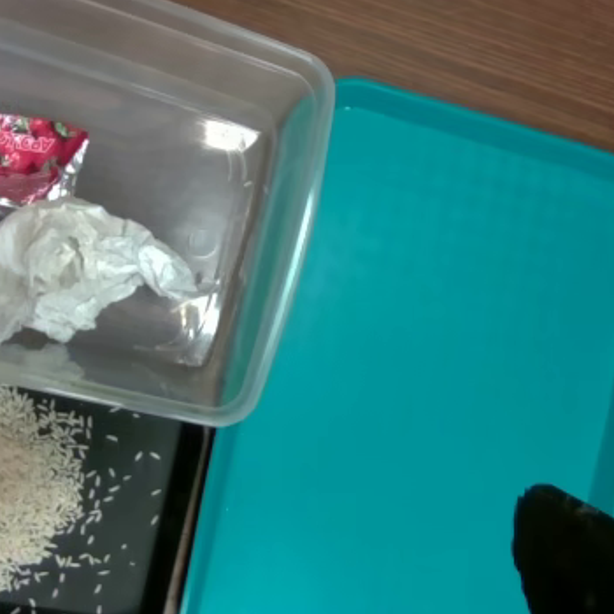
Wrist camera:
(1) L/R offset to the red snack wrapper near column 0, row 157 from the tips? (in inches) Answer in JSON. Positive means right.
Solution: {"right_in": -5.6}
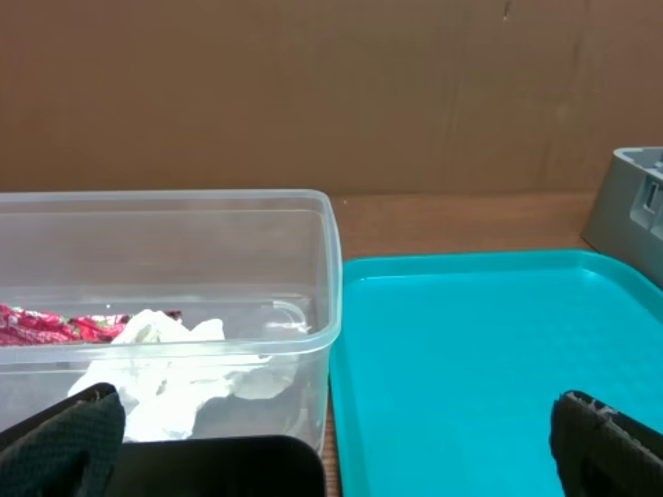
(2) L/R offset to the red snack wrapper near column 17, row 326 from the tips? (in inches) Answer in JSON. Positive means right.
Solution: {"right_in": -8.8}
